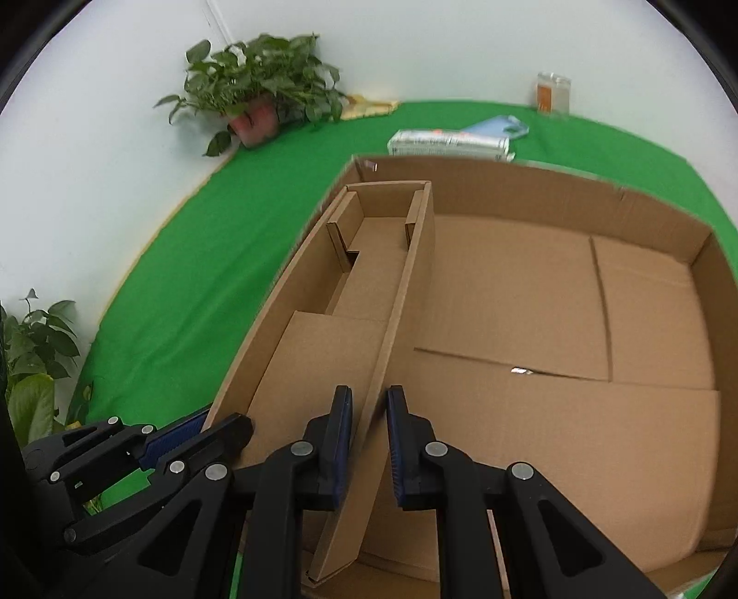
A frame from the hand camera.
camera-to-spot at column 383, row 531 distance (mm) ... 162
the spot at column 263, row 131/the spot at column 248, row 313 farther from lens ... spot at column 263, row 131
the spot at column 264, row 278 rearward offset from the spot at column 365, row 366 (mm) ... 185
